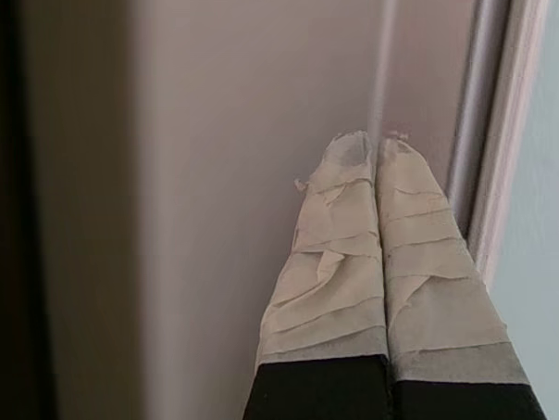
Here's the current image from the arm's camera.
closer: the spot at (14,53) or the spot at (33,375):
the spot at (14,53)
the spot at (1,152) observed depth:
0.435 meters
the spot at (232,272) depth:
0.408 meters
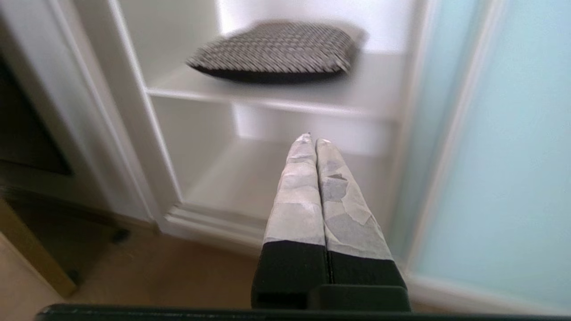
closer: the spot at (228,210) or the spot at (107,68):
the spot at (107,68)
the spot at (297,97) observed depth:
0.735 meters
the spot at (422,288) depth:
0.810 meters
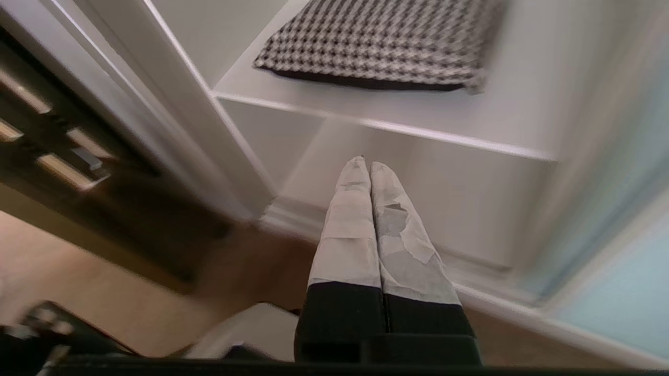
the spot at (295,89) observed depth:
0.693 meters
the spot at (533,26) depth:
0.639 meters
